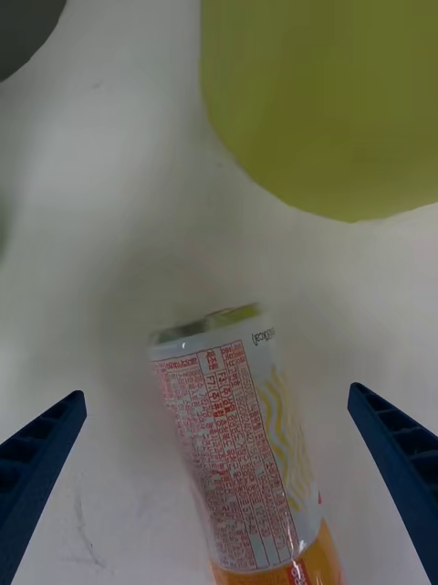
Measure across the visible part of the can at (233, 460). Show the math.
True size ≈ 4.5 cm
Opposite edges: (192, 473), (304, 440)
Size in pixels = √((304 - 192)² + (473 - 440)²) = 117 px
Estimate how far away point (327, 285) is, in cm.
18.5
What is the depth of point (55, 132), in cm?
17.1
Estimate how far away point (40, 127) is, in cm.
17.1
